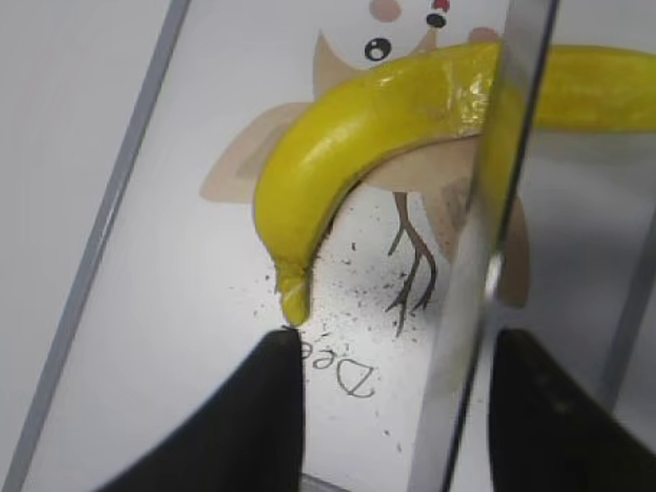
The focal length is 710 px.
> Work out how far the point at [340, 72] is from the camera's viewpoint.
about 11.3 inches
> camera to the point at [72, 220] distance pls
about 12.3 inches
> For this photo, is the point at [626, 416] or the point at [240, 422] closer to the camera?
the point at [240, 422]
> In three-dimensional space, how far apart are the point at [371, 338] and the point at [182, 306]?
about 3.1 inches
